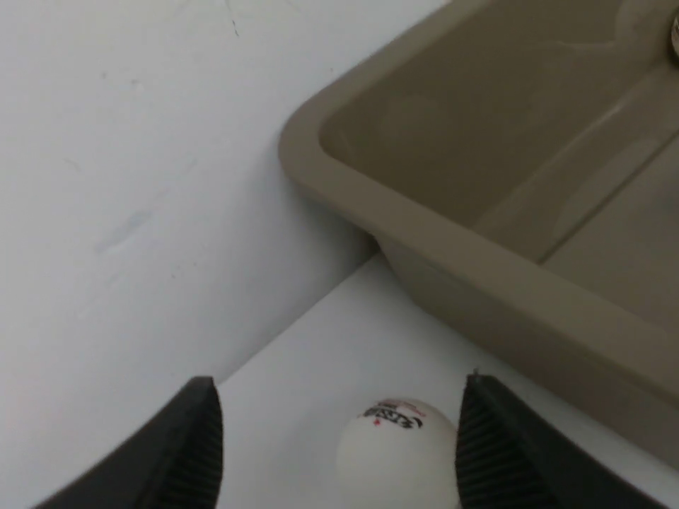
**Question:** Estimate the camera's range to pixel (264, 101).
**Answer:** 0.212 m.

**Question:** For my depth test, please say which of pixel (29, 407) and pixel (411, 285) is the farther object.
**Answer:** Pixel (411, 285).

**Question:** Estimate how far pixel (29, 407) lies from pixel (411, 285) in the physical scene.
**Answer:** 0.139 m.

**Question:** Tell me whether pixel (276, 153) is closer to the camera than pixel (350, 457). Reply YES or NO.
**Answer:** NO.

**Question:** Work out how far pixel (285, 450) is from the camera's viewpoint.
**Answer:** 0.237 m.

**Question:** Find the real distance, not the image one, between pixel (276, 153) and pixel (264, 101).
**Answer:** 0.022 m.

**Question:** Tell me how far into the scene pixel (438, 162) sits, measured from the camera.
**Answer:** 0.256 m.

